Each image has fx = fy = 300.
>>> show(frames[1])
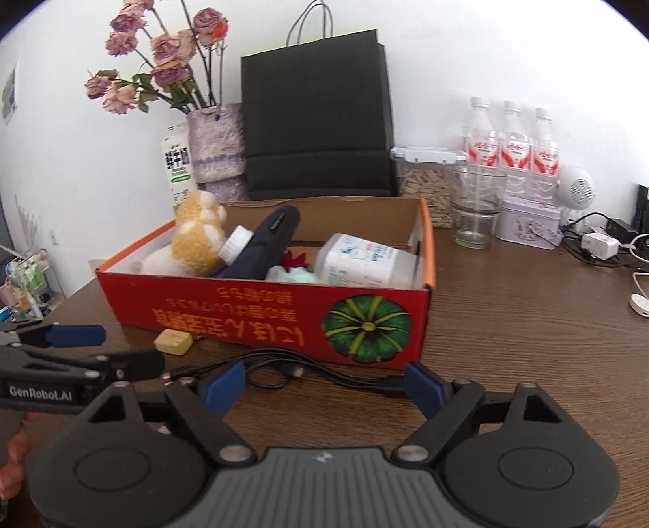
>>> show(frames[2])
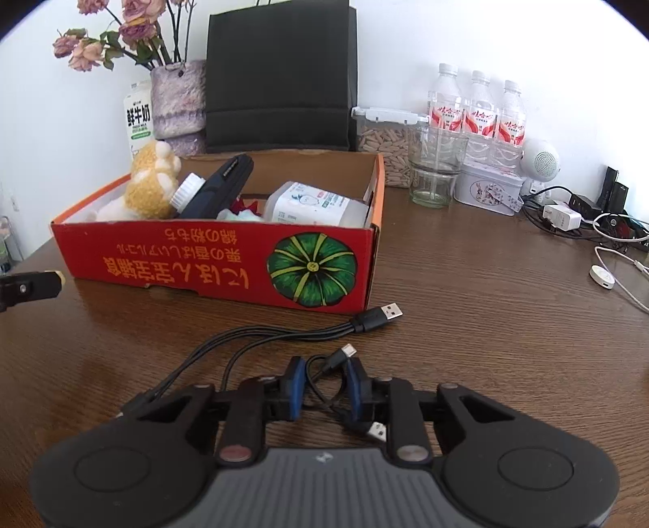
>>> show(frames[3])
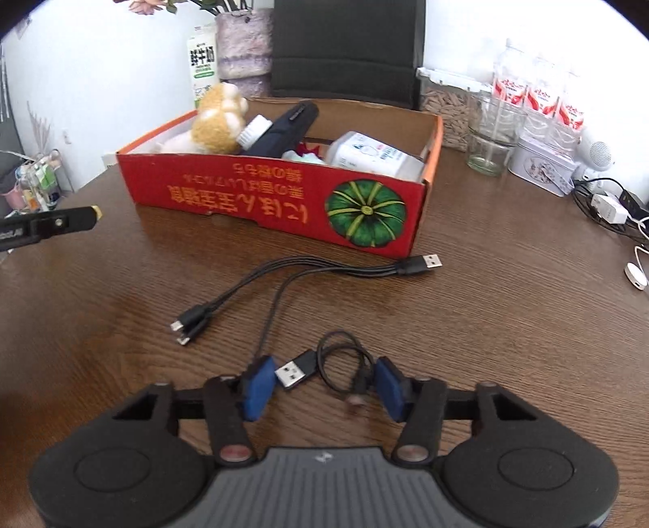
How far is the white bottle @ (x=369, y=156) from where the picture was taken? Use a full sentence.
The z-distance from the camera to the white bottle @ (x=369, y=156) is 24.8cm.

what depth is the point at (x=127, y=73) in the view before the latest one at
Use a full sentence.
The camera sees the point at (x=127, y=73) in the view before the latest one at a depth of 47.5cm.

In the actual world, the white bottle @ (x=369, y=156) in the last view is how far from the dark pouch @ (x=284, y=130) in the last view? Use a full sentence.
The straight-line distance between the white bottle @ (x=369, y=156) in the last view and the dark pouch @ (x=284, y=130) in the last view is 8.6cm.

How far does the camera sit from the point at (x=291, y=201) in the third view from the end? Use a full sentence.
The estimated depth of the point at (x=291, y=201) in the third view from the end from the camera is 40.2cm.

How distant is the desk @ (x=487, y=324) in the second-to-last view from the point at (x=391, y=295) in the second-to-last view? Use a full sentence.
Between the point at (x=391, y=295) in the second-to-last view and the desk @ (x=487, y=324) in the second-to-last view, the distance is 8.2cm.

